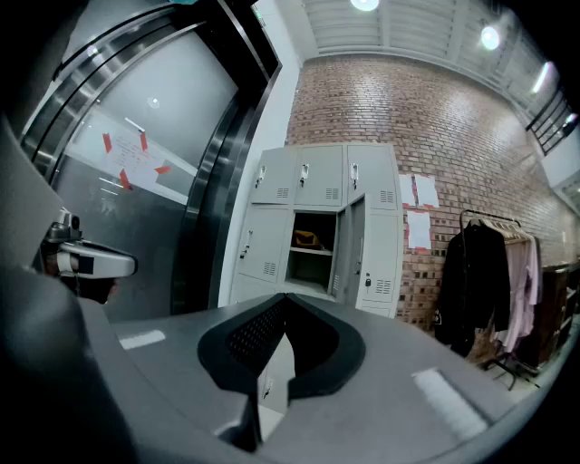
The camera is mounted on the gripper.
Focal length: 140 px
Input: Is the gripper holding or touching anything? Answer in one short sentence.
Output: No, the gripper isn't holding or touching anything.
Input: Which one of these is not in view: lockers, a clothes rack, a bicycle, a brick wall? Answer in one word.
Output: Bicycle
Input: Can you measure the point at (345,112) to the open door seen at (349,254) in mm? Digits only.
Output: 1775
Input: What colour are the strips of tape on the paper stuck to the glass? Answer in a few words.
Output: Red or orange-red
